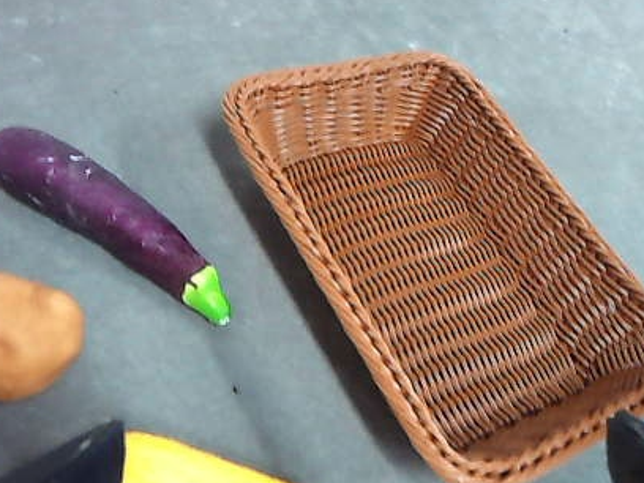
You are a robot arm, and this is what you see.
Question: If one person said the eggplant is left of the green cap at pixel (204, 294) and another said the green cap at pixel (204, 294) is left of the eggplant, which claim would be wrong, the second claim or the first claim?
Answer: the second claim

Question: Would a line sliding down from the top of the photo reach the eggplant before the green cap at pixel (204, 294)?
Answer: yes

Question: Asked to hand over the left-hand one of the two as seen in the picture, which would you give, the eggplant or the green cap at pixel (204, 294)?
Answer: the eggplant

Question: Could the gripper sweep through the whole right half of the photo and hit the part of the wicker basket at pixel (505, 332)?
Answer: yes

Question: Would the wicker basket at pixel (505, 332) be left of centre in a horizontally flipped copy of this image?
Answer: yes

